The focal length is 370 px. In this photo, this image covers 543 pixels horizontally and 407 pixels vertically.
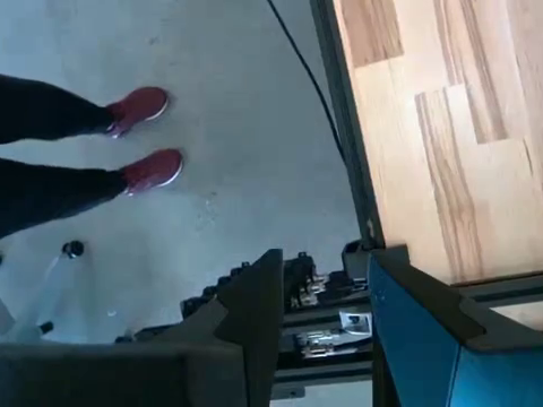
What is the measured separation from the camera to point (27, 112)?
813 mm

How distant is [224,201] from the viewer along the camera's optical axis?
1214 millimetres

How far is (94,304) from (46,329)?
255mm

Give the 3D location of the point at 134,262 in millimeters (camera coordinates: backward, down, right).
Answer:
(-1331, 212, -487)

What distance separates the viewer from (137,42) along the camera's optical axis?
1.266 meters

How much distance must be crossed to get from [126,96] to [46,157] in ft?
1.491

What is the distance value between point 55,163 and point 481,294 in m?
1.485

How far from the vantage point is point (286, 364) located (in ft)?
1.226

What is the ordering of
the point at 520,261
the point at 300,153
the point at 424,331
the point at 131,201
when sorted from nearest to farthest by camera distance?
the point at 424,331, the point at 520,261, the point at 300,153, the point at 131,201

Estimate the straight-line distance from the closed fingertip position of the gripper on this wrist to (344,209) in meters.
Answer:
1.018

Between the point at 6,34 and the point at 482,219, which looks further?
the point at 6,34

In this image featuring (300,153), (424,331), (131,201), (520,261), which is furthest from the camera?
(131,201)

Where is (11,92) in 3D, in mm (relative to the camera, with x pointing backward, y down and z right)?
(-777, -228, -530)

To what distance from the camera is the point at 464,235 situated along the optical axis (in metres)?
0.321

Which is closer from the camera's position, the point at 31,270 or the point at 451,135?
the point at 451,135

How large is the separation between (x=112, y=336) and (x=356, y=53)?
4.548 feet

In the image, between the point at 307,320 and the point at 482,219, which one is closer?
the point at 482,219

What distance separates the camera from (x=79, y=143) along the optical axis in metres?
1.363

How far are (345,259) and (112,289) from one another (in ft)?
4.040

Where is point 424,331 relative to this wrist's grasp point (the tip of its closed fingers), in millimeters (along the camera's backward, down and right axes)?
(40, 6, 12)

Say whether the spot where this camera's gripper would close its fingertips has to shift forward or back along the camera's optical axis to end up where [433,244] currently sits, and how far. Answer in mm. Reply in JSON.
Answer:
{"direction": "forward", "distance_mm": 221}

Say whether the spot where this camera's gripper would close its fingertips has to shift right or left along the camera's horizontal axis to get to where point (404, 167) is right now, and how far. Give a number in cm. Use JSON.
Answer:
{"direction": "right", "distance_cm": 10.6}

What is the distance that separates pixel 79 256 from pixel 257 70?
93.7 cm

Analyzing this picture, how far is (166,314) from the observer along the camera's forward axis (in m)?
1.307

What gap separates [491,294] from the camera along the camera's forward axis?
305 millimetres

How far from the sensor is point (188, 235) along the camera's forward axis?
1.261 metres

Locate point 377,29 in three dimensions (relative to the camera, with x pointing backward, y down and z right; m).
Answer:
(-0.329, -0.159, 0.097)
